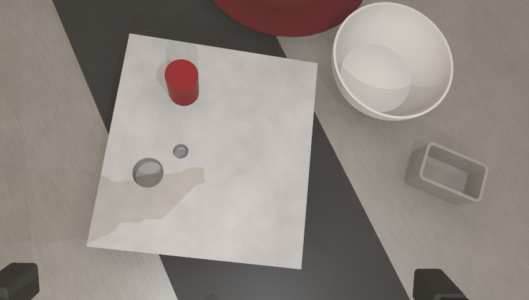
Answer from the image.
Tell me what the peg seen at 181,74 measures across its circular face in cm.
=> 3 centimetres
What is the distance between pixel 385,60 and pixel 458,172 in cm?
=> 15 centimetres
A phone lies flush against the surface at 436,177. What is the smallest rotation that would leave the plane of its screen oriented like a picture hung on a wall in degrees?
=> 90°
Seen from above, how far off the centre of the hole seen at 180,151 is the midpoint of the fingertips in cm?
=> 11 centimetres
